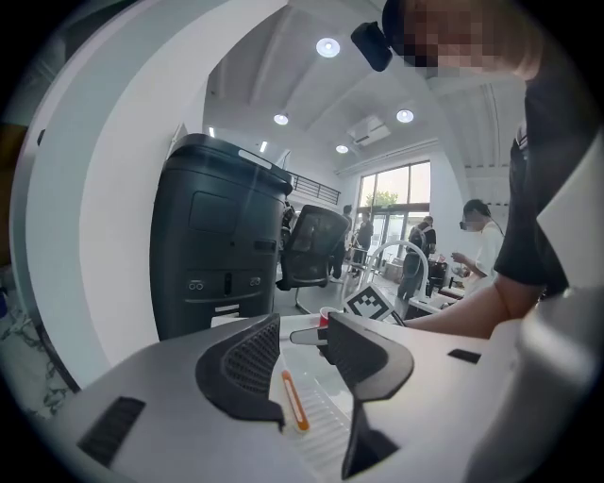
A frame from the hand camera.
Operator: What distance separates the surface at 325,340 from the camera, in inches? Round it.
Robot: 8 inches
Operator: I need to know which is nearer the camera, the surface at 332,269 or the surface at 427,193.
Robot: The surface at 332,269
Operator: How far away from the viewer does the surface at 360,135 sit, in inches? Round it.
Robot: 161 inches
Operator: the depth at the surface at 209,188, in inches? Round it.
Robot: 16 inches
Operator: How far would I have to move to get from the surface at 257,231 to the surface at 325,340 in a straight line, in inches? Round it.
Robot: 18 inches
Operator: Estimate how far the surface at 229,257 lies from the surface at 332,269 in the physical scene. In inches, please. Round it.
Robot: 105 inches
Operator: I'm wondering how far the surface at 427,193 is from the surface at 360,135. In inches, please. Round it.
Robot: 118 inches
